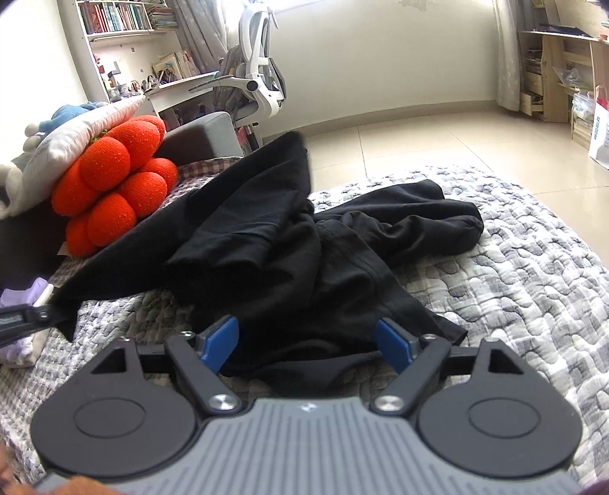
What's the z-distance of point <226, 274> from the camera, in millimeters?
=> 160 millimeters.
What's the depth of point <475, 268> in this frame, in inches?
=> 7.8 inches.
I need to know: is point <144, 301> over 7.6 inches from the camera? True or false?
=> True.
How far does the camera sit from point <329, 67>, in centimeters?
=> 177.8 centimeters.
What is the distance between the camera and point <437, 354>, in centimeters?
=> 7.8 centimeters.
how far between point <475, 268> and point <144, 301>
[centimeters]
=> 34.6 centimeters.
